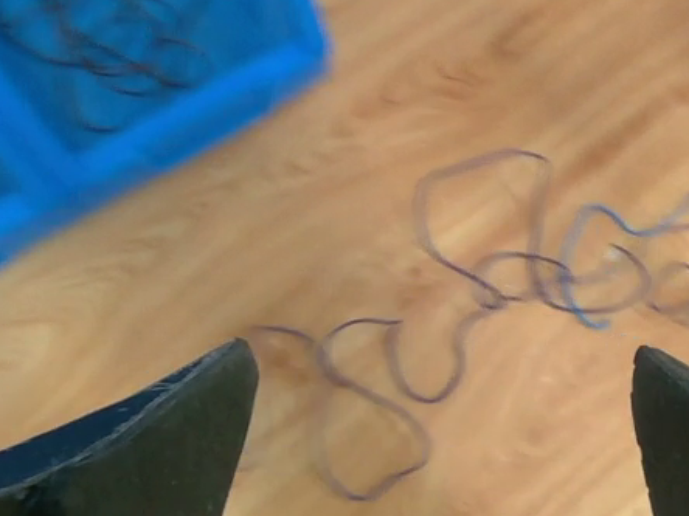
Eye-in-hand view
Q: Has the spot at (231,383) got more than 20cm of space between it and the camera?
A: nope
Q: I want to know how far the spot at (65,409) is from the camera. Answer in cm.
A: 37.1cm
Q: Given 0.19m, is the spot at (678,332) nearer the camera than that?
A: nope
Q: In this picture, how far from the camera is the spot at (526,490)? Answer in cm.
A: 36.6cm
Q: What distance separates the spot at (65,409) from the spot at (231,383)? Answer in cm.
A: 26.7cm
